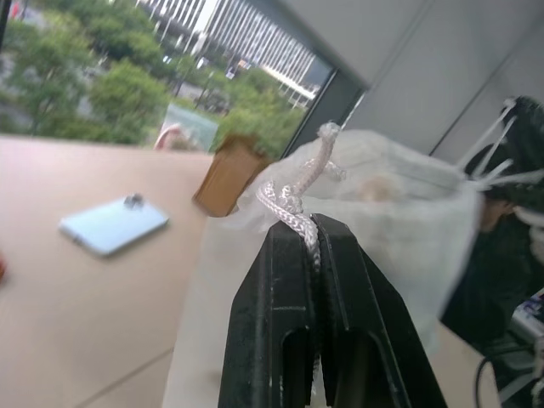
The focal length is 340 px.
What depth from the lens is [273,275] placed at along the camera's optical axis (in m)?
0.066

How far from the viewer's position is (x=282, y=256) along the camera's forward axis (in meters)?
0.071

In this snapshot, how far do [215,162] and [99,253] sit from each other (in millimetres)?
256

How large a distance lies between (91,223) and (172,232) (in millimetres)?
127

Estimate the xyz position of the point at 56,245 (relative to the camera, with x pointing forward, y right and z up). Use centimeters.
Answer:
(39.4, -25.6, -4.8)

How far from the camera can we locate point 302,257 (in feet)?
0.234

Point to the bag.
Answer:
[399, 222]

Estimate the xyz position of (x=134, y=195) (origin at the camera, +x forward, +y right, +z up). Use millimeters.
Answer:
(578, -237, 16)

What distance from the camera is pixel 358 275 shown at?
6.7 centimetres

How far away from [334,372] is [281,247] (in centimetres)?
2.6

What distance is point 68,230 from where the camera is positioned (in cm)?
42.5

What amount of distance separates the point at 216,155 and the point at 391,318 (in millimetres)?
567

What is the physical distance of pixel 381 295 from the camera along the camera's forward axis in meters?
0.064

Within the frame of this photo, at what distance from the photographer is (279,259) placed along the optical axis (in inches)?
2.76

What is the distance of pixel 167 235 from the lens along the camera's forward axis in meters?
0.533
